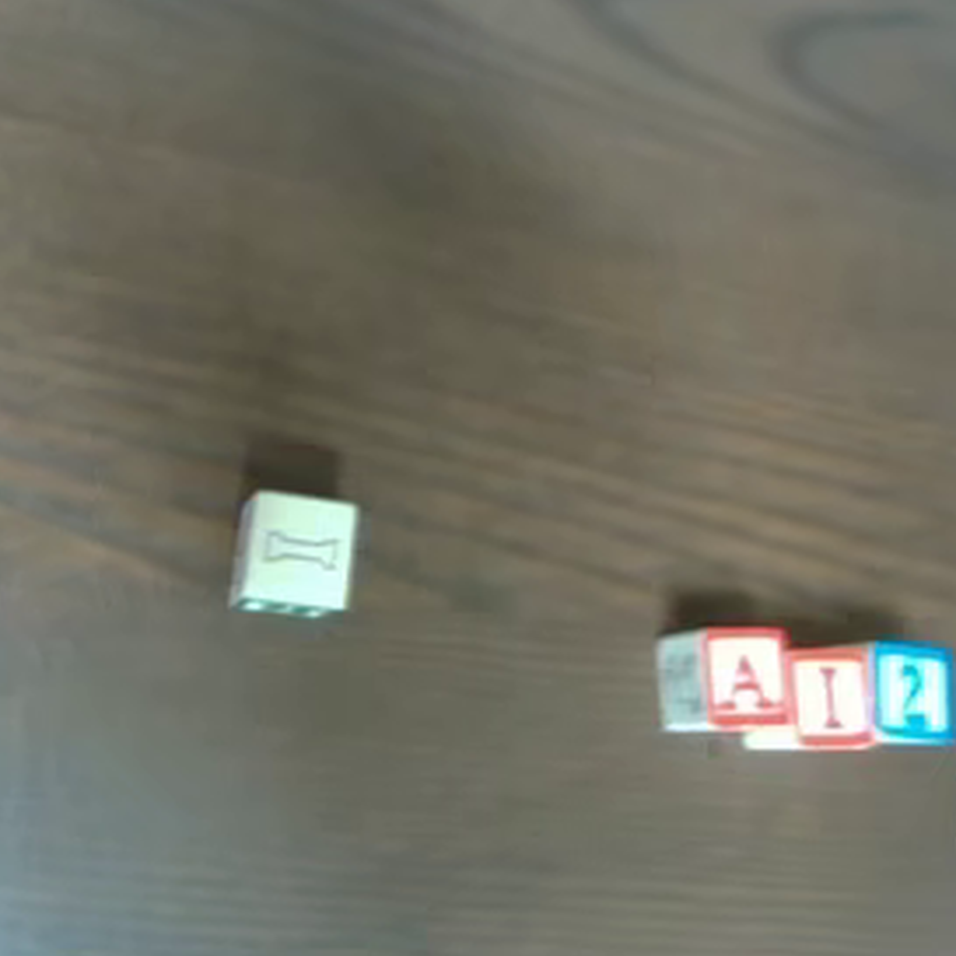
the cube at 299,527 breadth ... 3.2 centimeters
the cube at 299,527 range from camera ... 32.5 centimeters
